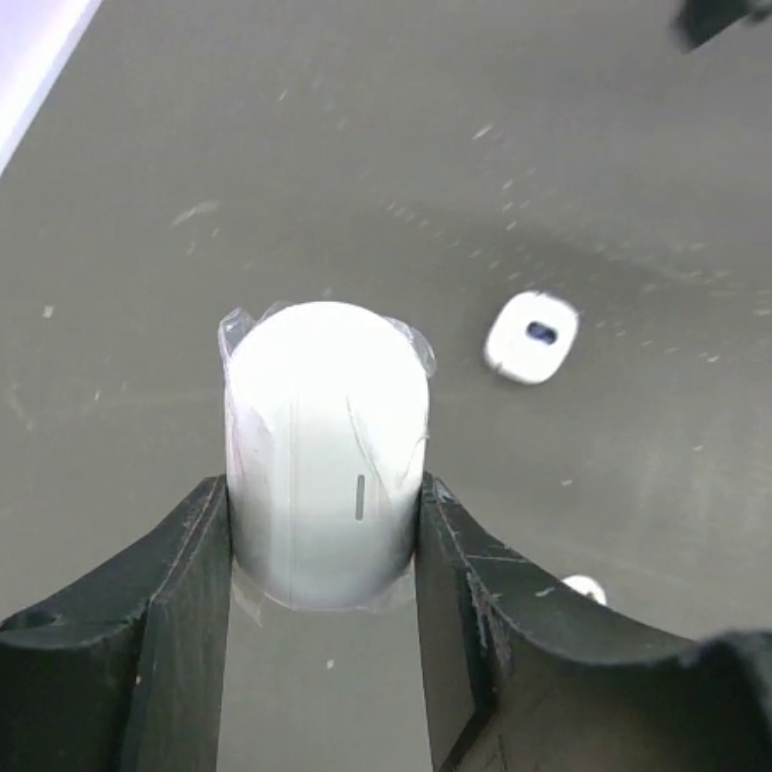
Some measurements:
Before I pick it up, is the white charging case at (324, 382) wider than 1.6 cm?
Yes
Compute the real length of the white charging case at (324, 382). Give it in cm. Digits only.
6.1
depth of the white charging case at (324, 382)
Give it in cm. Digits only.
11.8
